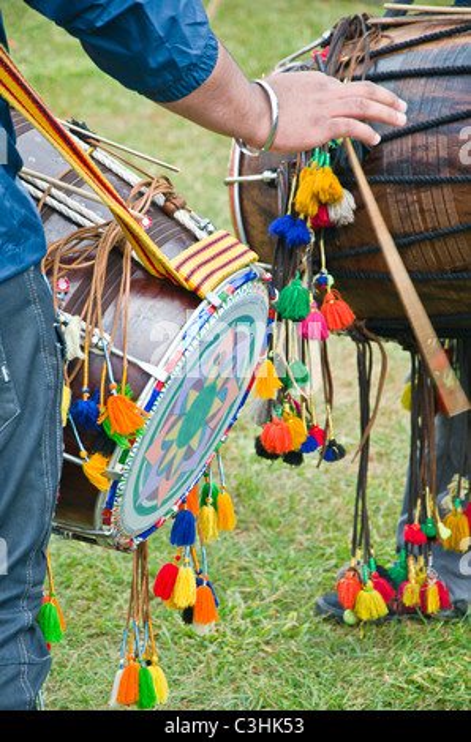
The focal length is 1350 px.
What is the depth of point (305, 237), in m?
1.611
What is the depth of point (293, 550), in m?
2.125
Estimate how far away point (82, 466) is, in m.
1.450
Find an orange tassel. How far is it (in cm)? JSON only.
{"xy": [124, 414], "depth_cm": 140.2}
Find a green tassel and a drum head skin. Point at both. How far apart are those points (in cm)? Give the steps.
Green tassel: at (146, 689), depth ≈ 159.9 cm
Drum head skin: at (192, 404), depth ≈ 150.4 cm
Difference across the image ≈ 34.4 cm
Depth difference = 159.9 − 150.4 = 9.5 cm
Straight-line distance = √(difference across the image² + depth difference²) = √(34.4² + 9.5²) = 35.7 cm
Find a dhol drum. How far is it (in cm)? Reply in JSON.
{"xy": [160, 362], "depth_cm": 143.5}
